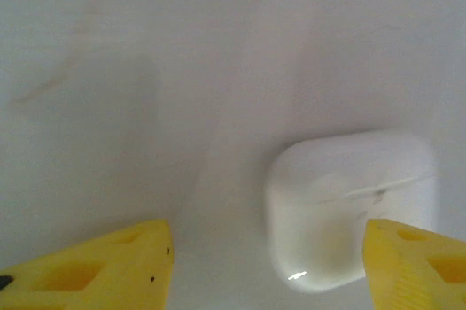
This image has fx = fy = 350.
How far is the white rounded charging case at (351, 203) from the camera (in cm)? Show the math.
Real size ~ 4.3 cm
Edges: (342, 136), (362, 277)
Size in the image = sqrt((362 - 342)**2 + (277 - 136)**2) = 142 px
Distance = focal length * real size / size in the image = 350 * 4.3 / 142 = 10.6 cm
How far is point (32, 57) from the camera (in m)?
0.081
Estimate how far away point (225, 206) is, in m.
0.103
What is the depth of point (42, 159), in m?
0.083
